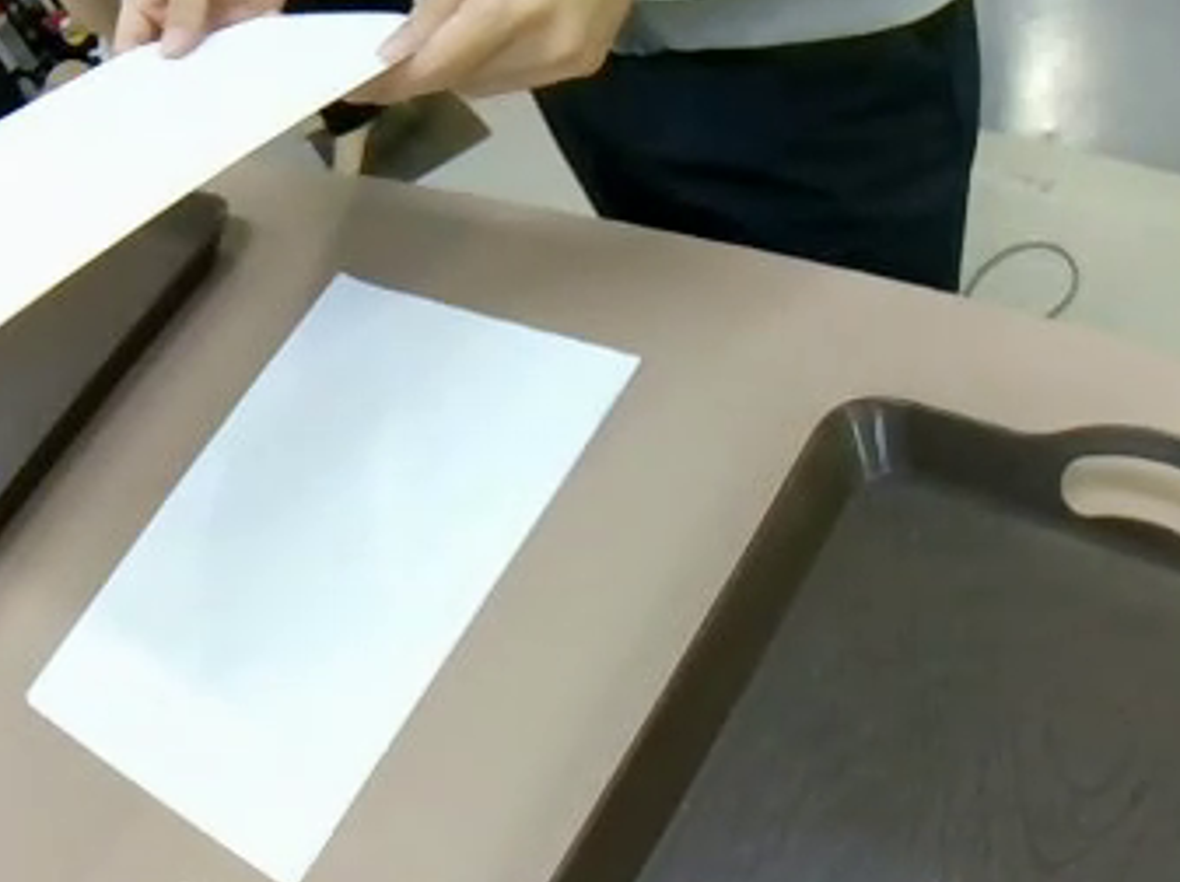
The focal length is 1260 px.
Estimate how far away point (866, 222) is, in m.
0.80
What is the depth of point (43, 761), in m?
0.60
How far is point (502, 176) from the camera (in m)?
2.11
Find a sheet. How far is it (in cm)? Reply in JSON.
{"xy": [320, 561], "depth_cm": 60.3}
